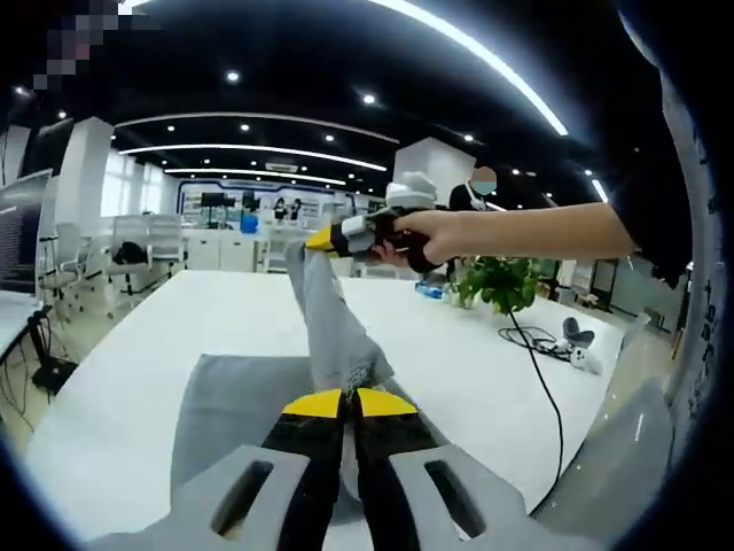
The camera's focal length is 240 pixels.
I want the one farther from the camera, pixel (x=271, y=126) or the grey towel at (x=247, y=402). pixel (x=271, y=126)
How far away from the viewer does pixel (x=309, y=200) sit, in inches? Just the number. 219.6
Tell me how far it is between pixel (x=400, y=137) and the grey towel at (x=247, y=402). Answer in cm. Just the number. 439.7
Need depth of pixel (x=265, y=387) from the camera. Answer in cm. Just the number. 35.4
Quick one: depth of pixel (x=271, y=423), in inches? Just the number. 11.1
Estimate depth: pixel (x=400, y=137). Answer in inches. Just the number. 145.2
